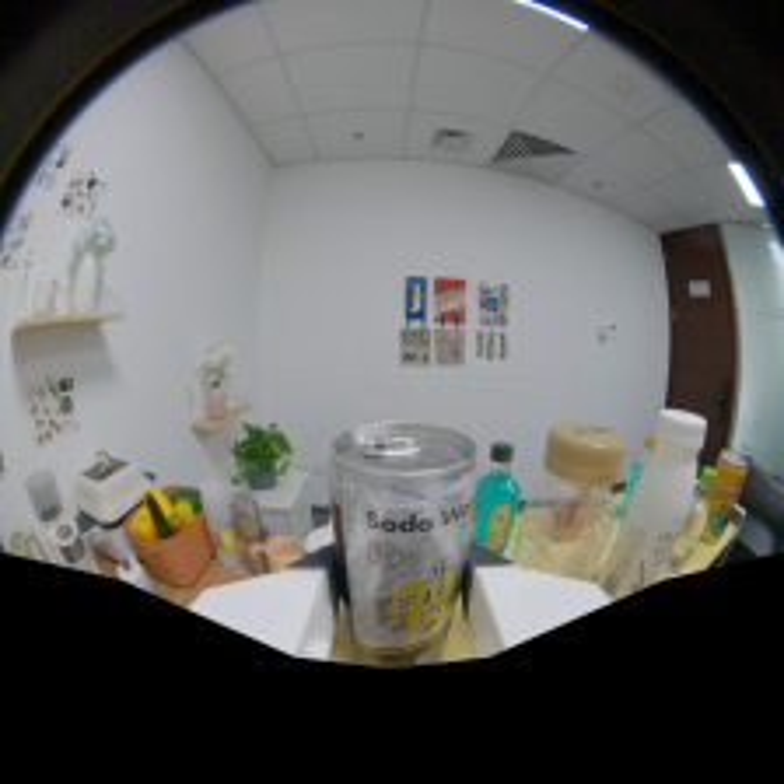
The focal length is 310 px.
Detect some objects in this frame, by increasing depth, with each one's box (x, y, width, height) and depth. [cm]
1. clear jar with lid: [511, 420, 115, 161]; 11.0 cm
2. green glass bottle: [472, 441, 50, 112]; 21.7 cm
3. brown basket: [122, 511, 92, 77]; 43.5 cm
4. pink vase: [206, 388, 22, 32]; 116.3 cm
5. green potted plant: [231, 424, 63, 66]; 122.1 cm

